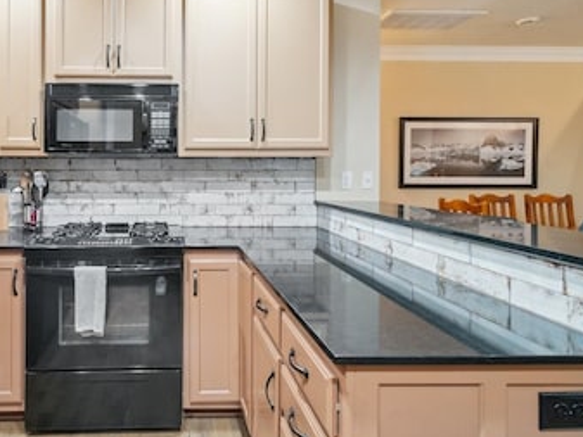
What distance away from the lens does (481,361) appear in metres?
1.14

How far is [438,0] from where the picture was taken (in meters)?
3.92

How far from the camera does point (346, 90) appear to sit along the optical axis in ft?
10.6

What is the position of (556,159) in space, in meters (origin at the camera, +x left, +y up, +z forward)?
(-2.80, 0.69, 5.97)

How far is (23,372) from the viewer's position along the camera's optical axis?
231cm

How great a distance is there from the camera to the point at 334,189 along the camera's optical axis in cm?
327

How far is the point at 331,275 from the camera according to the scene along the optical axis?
6.25ft

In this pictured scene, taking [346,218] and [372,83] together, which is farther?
[372,83]

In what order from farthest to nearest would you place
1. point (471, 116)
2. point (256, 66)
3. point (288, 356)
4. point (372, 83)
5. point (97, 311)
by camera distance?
point (471, 116), point (372, 83), point (256, 66), point (97, 311), point (288, 356)

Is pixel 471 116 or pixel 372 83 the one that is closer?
pixel 372 83

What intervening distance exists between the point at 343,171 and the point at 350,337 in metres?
2.16

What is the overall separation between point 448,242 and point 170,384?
4.90 feet

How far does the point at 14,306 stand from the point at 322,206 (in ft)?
6.14

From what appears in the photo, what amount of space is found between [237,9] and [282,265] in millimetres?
1542

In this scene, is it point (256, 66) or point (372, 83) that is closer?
point (256, 66)

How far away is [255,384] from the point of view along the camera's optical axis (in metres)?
2.15

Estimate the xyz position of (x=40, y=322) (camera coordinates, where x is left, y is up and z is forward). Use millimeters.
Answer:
(1228, -513, 2224)

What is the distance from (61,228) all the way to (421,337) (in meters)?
2.16

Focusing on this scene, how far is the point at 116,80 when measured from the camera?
2.53 m

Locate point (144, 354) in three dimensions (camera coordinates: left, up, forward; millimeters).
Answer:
(744, -679, 2389)

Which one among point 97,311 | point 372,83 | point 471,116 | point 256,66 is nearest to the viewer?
point 97,311

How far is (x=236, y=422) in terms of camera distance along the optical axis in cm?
263

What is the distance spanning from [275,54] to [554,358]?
2104 mm
